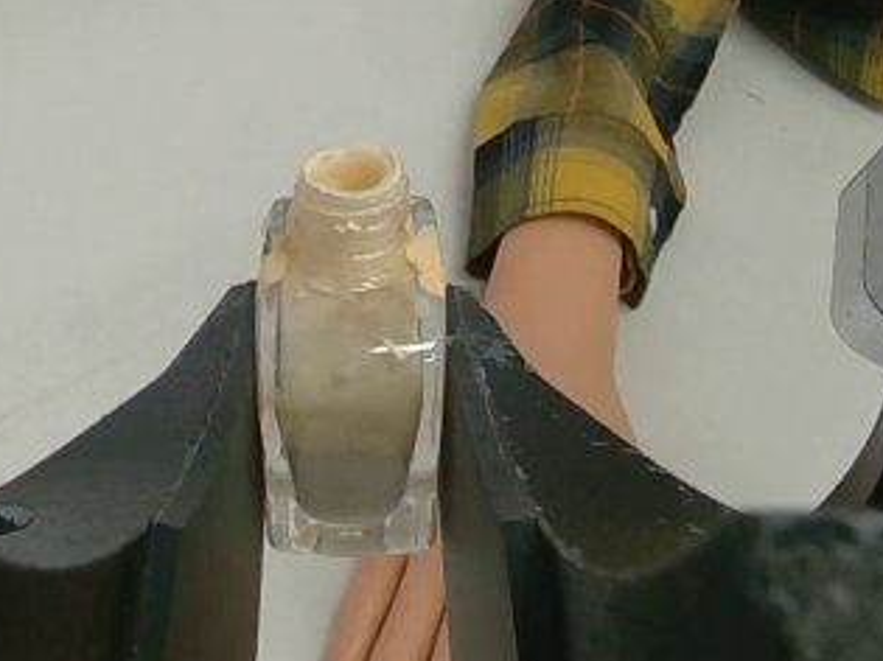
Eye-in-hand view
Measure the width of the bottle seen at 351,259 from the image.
1.9 cm
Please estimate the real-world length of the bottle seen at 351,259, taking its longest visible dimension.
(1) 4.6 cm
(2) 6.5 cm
1
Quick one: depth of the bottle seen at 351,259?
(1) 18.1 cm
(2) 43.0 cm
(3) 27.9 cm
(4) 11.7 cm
4
